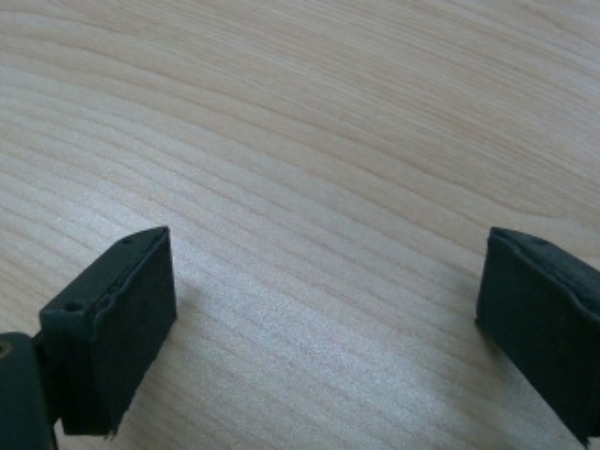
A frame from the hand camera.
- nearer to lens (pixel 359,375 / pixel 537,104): Pixel 359,375.
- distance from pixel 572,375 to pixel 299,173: 3 inches.
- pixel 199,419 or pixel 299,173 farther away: Pixel 299,173.
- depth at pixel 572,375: 3 inches.
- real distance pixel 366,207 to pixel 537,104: 3 inches.
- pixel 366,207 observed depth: 5 inches.
